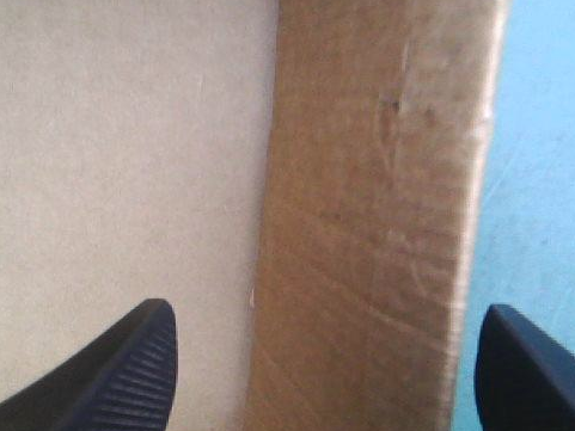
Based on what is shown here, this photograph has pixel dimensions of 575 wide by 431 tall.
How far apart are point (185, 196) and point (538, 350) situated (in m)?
0.137

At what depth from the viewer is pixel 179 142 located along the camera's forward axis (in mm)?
205

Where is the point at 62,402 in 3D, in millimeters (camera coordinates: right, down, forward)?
(-30, 25, 83)

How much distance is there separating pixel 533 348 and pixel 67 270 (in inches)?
6.52

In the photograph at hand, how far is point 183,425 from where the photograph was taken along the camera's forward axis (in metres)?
0.219

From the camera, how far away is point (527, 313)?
0.212 metres

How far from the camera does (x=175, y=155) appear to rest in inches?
8.09

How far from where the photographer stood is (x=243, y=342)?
21.4 centimetres

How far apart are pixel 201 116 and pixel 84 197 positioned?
0.164ft

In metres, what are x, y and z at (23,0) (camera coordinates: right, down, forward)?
(-0.090, -0.074, 0.205)

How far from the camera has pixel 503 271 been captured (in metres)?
0.211

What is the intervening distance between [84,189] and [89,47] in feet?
0.160

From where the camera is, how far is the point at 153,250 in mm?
210

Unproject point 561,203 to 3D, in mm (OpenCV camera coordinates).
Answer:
(97, -4, 205)

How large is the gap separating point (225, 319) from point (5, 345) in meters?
0.080

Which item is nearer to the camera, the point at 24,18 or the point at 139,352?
the point at 139,352

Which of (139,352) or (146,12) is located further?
(146,12)

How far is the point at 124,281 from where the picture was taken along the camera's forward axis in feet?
0.699

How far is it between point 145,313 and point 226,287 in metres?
0.099

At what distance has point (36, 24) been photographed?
0.676 feet

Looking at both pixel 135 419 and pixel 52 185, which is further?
pixel 52 185
